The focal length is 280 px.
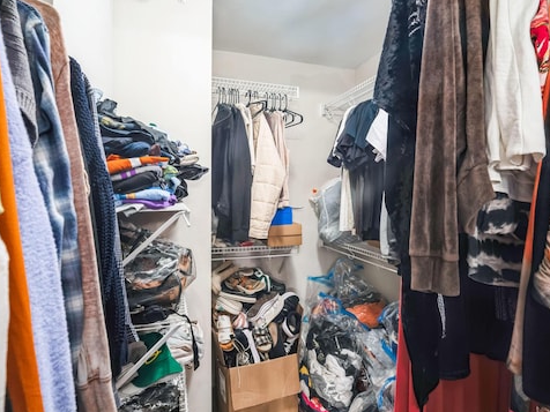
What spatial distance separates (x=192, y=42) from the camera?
1.30 meters

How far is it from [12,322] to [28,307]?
0.02 metres

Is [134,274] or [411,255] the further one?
[134,274]

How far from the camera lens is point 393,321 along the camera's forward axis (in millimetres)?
1466

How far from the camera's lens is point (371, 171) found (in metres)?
1.44

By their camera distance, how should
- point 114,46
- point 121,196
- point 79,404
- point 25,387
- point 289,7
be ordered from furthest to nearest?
point 289,7, point 114,46, point 121,196, point 79,404, point 25,387

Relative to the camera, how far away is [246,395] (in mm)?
1451

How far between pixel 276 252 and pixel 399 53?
58.9 inches

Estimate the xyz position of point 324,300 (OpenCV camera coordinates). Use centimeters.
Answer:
(31, 59, 181)

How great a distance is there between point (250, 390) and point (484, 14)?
1685 millimetres

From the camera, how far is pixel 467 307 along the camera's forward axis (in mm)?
722

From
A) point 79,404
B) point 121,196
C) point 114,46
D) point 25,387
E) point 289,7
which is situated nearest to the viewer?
point 25,387

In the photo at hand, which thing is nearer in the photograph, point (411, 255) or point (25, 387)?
point (25, 387)

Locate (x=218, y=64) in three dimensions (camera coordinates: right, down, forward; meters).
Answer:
(-0.38, -0.97, 1.84)

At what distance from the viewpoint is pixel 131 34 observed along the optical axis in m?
1.21

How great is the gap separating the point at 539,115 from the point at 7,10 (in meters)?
0.79

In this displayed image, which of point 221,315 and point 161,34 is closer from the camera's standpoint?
point 161,34

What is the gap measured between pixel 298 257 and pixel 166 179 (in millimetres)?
1328

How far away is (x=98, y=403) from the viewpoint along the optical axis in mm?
456

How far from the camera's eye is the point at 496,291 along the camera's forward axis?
0.71 m

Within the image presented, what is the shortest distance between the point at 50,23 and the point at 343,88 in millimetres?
2023

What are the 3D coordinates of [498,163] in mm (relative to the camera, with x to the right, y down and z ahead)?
(380, -75, 479)

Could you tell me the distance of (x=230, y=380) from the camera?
1436 mm
